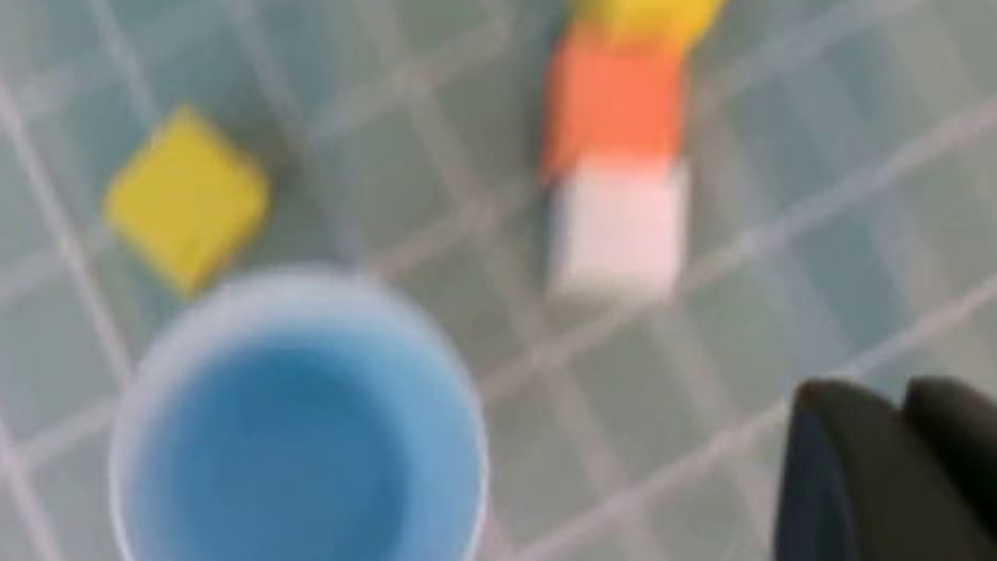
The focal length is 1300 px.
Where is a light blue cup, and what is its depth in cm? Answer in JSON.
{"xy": [298, 464], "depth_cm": 37.4}
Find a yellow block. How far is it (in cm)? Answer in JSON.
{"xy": [187, 200], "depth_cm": 36.8}
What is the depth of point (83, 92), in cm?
40.8
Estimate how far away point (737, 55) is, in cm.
43.2
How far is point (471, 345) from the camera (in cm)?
40.2
